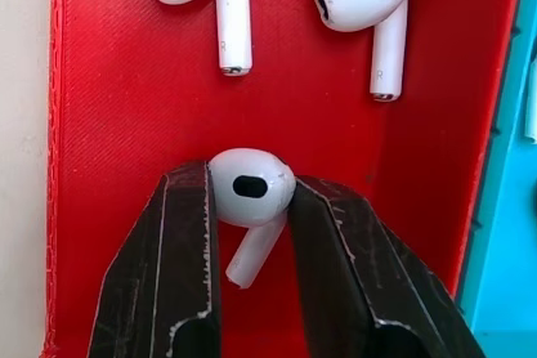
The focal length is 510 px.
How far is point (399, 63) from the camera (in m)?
0.108
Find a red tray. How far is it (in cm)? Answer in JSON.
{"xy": [142, 102], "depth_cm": 10.6}
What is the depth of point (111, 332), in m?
0.059
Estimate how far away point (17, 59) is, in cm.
10.1
